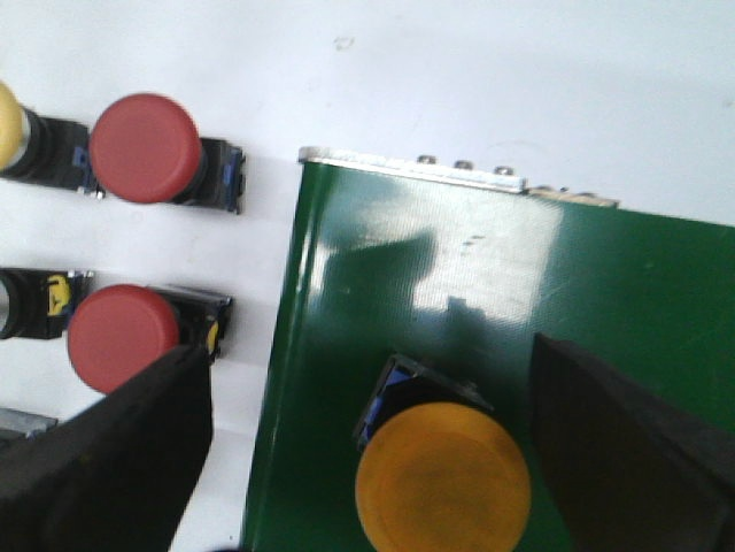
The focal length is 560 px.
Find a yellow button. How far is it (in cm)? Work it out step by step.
Pixel: (442, 483)
Edge pixels: (357, 477), (528, 477)
Apparent size = 528 - 357 = 171 px
Physical size ≈ 3.7 cm
Distance = focal length * physical size / apparent size = 560 * 3.7 / 171 = 12.1 cm
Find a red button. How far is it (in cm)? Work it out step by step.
Pixel: (123, 327)
Edge pixels: (73, 364), (162, 299)
Apparent size = sqrt((162 - 73)^2 + (364 - 299)^2) = 110 px
Physical size ≈ 3.7 cm
Distance = focal length * physical size / apparent size = 560 * 3.7 / 110 = 18.8 cm
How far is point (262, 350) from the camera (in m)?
0.268
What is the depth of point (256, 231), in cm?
27.0
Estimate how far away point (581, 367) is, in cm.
9.9
